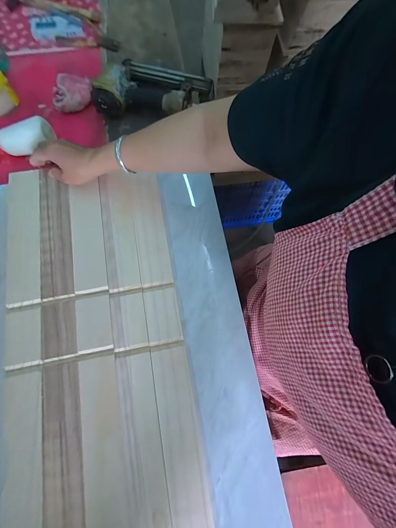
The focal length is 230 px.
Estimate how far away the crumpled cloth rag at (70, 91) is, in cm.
53.4
